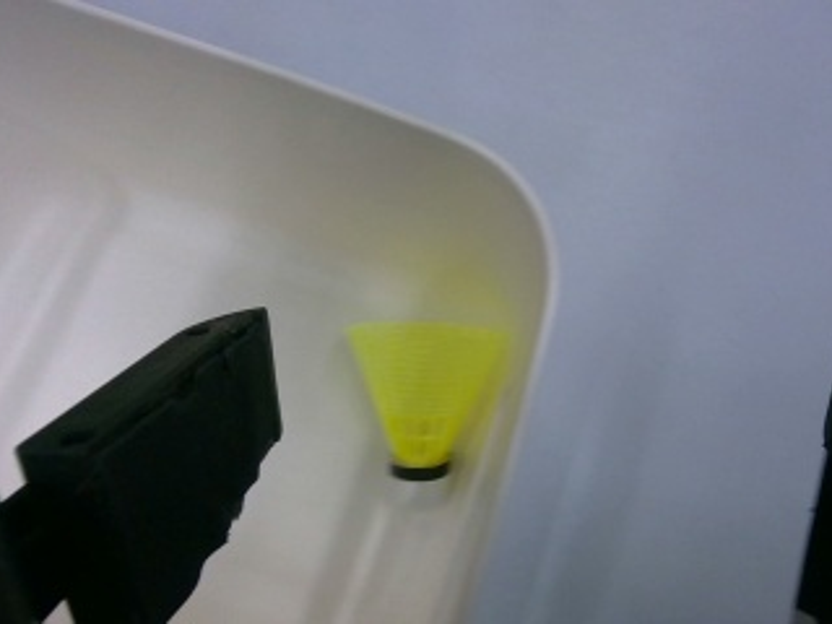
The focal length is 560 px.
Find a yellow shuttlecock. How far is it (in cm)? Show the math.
Pixel: (432, 362)
Edges: (427, 323), (427, 479)
Span in pixels = 479 - 323 = 156 px
Real span ≈ 7.1 cm
Distance = focal length × real span / span in pixels = 560 × 7.1 / 156 = 25.5 cm
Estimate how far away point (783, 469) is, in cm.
27.0
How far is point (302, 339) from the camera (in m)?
0.27
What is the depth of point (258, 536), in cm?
25.1
